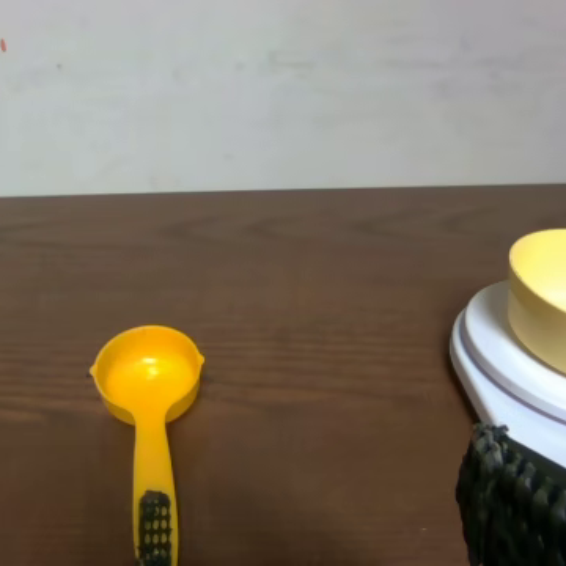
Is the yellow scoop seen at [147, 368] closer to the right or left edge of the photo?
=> left
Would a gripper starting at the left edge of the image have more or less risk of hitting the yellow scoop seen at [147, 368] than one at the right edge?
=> more
